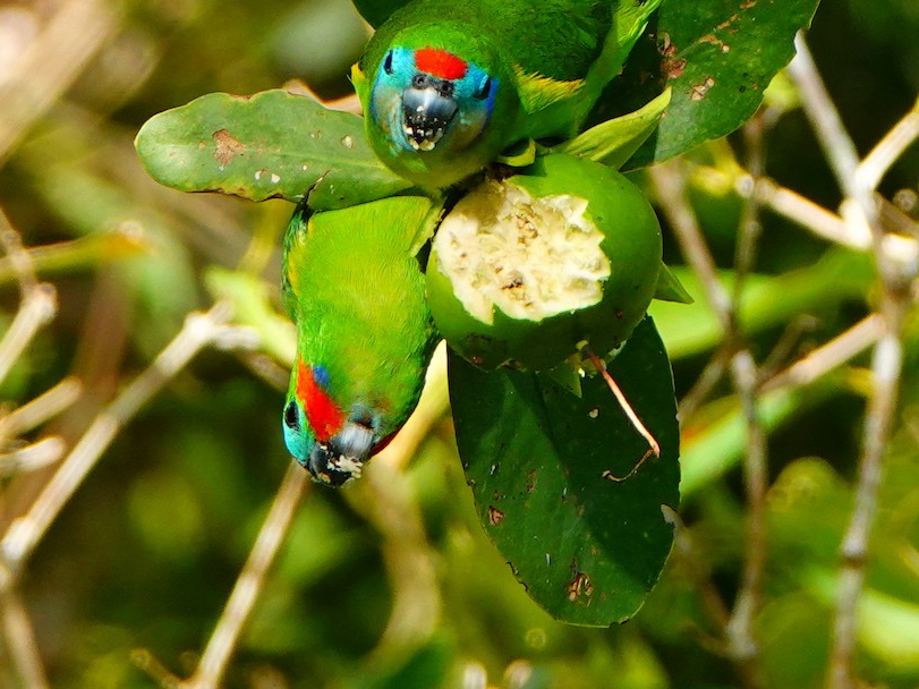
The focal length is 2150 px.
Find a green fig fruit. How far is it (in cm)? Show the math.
Position in the image: (544, 265)
Endpoints: (435, 320), (653, 211)
Size in the image = √((653 − 435)² + (320 − 211)²) = 244 px
True size ≈ 4.4 cm
Depth = focal length × true size ÷ size in the image = 2150 × 4.4 ÷ 244 = 38.8 cm
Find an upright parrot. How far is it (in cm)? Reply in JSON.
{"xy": [502, 56], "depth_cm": 40.0}
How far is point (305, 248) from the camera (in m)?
0.418
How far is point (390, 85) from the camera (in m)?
0.395
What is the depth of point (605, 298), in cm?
39.3
